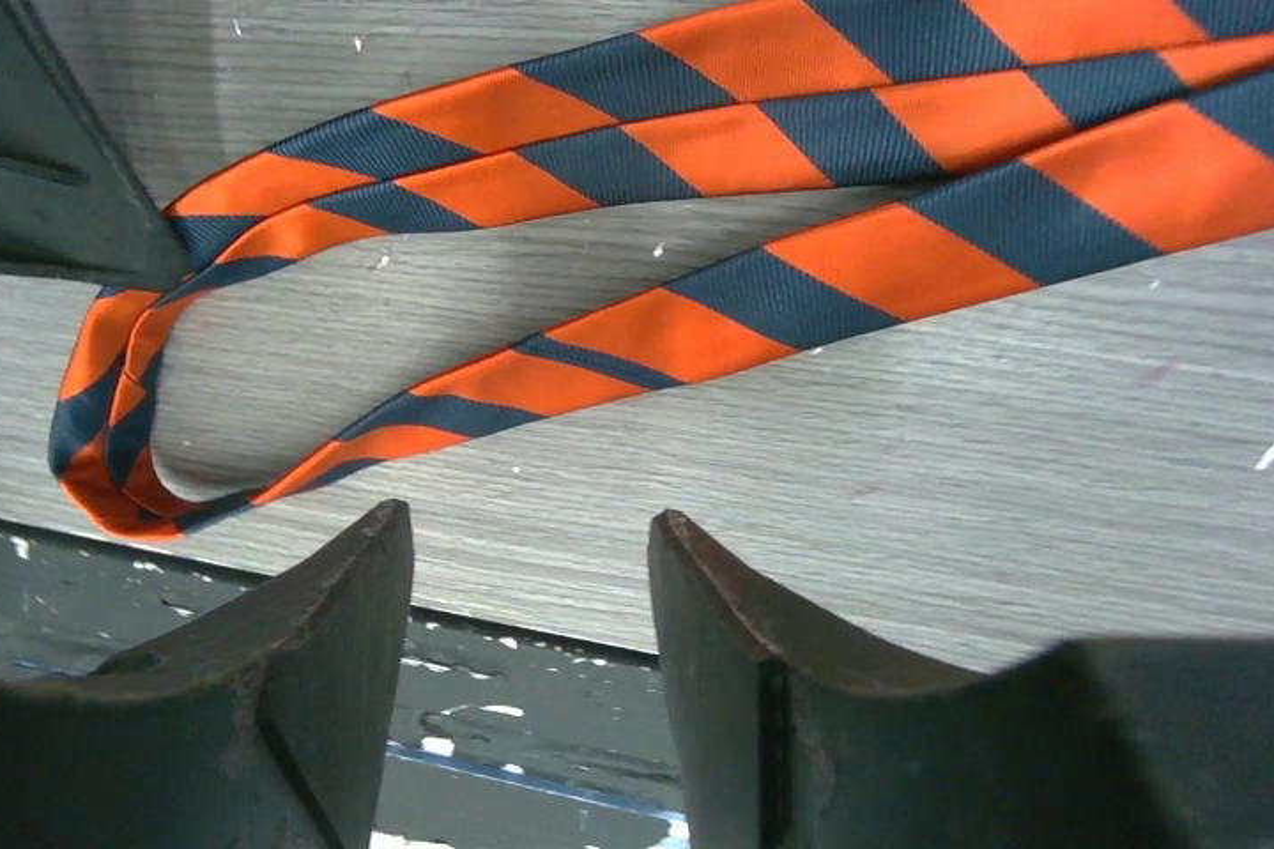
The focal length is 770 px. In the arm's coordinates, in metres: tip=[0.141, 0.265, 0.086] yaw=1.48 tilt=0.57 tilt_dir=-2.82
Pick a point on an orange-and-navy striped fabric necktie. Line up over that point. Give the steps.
Orange-and-navy striped fabric necktie: at (1097, 115)
Where the gripper would land: (597, 410)
Offset right in the picture ~ 0.109 m
Offset up in the picture ~ 0.077 m
Picture right, in the arm's axes = (cos(yaw), sin(yaw)) = (cos(1.48), sin(1.48)) = (0.091, 0.996)
Picture up, in the arm's axes = (-sin(yaw), cos(yaw)) = (-0.996, 0.091)
Move = offset right * picture right + offset up * picture up = 0.109 * (0.091, 0.996) + 0.077 * (-0.996, 0.091) = (-0.067, 0.116) m
Goal = tip + move = (0.141, 0.265) + (-0.067, 0.116) = (0.074, 0.381) m
Distance to move = sqrt((-0.067)**2 + 0.116**2) = 0.134 m
Already lined up (within 0.02 m)? 0.134 >= 0.02, so no
